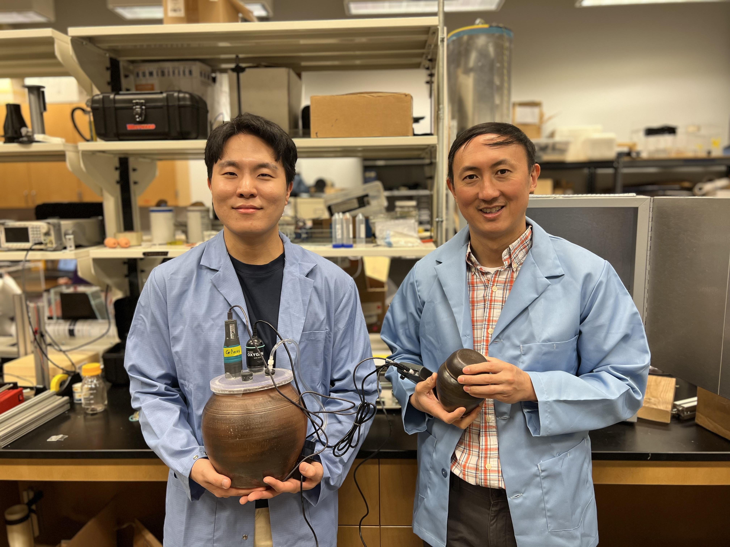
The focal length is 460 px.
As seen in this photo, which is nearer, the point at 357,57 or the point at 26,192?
the point at 357,57

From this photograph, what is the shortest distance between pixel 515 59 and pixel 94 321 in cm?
492

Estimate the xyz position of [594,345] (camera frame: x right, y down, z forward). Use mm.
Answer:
(561, 175, 1115)

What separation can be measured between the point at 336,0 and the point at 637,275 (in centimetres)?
474

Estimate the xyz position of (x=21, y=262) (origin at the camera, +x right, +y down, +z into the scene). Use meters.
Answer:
(-1.86, -0.06, 2.47)

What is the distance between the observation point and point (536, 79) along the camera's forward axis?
5094mm

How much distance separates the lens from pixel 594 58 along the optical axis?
16.5ft

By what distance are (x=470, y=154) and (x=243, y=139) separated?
549 millimetres

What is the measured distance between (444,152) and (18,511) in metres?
2.11

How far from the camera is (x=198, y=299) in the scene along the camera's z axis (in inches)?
46.1

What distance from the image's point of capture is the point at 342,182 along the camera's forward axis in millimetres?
5332

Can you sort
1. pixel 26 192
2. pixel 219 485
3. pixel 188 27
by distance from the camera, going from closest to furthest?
pixel 219 485 → pixel 188 27 → pixel 26 192

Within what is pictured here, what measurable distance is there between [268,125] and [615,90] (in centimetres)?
522

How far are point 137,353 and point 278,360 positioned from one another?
0.36 metres

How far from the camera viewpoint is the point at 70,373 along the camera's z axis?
1907 millimetres

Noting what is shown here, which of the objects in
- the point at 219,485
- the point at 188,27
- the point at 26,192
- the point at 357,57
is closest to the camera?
the point at 219,485

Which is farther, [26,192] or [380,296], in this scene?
[26,192]

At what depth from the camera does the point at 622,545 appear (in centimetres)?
183

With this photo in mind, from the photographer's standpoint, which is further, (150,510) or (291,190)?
(150,510)

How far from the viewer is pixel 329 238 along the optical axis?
207cm

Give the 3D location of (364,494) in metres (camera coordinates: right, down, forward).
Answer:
(0.00, 0.73, 1.50)

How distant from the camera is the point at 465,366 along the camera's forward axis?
39.9 inches

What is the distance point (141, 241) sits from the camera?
2045 millimetres
